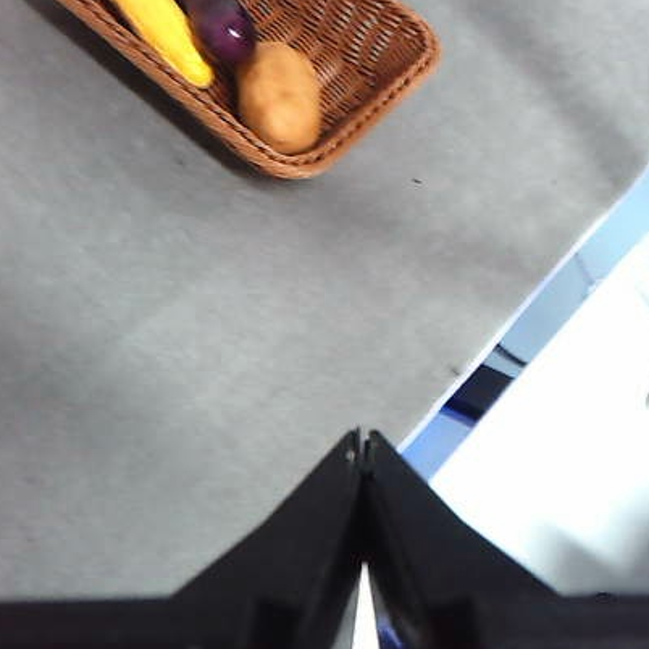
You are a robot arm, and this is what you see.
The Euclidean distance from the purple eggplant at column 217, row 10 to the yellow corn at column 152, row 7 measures 5 cm.
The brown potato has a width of 6 cm.
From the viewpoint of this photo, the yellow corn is 52 cm away.
